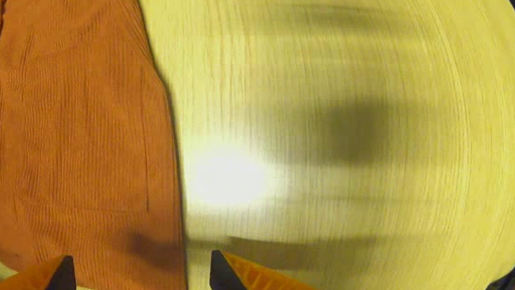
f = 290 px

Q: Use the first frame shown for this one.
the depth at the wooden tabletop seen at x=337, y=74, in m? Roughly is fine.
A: 0.17m.
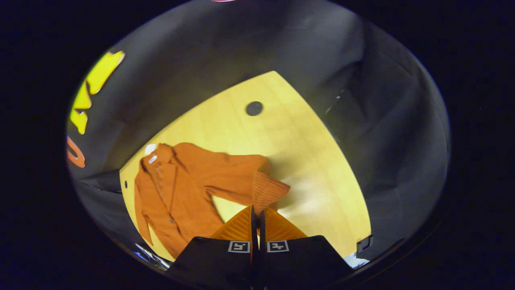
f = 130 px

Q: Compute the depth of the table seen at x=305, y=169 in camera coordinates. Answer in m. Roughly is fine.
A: 0.27m.
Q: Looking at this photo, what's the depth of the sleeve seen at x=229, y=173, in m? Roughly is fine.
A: 0.31m.
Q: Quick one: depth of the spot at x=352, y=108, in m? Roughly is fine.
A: 0.50m.
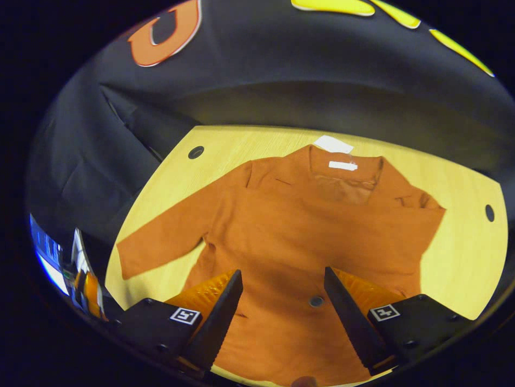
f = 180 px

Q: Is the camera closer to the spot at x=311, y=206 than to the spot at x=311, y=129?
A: Yes.
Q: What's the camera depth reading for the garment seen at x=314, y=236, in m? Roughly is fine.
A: 0.25m.
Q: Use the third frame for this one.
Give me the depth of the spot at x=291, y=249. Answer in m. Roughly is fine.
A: 0.25m.
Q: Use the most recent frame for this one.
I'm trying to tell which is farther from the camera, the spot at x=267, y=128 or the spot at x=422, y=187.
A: The spot at x=267, y=128.
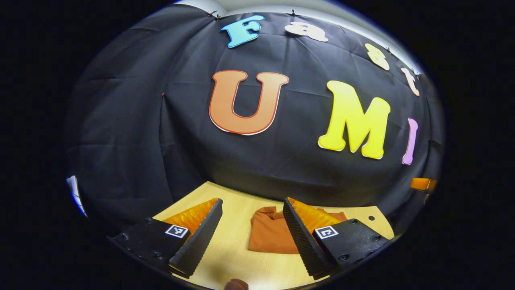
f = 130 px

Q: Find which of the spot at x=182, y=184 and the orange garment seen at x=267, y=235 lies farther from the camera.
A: The spot at x=182, y=184.
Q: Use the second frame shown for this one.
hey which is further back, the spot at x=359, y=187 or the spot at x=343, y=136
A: The spot at x=343, y=136.
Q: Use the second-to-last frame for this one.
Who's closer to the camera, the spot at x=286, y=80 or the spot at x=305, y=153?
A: The spot at x=286, y=80.
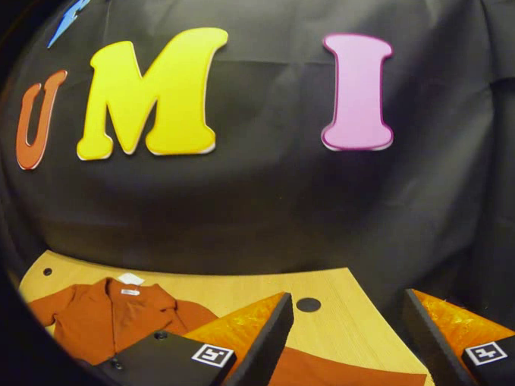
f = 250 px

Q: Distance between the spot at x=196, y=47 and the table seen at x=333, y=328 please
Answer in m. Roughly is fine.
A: 0.71m.
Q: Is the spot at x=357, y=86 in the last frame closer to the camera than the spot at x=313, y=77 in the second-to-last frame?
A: No.
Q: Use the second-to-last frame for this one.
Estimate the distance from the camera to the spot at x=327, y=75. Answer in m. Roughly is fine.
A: 0.37m.
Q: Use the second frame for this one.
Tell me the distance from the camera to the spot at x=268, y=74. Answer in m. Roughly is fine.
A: 0.39m.
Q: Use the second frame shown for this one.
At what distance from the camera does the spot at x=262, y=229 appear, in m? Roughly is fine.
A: 0.09m.
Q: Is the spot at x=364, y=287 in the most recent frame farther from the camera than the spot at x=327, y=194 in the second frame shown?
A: Yes.
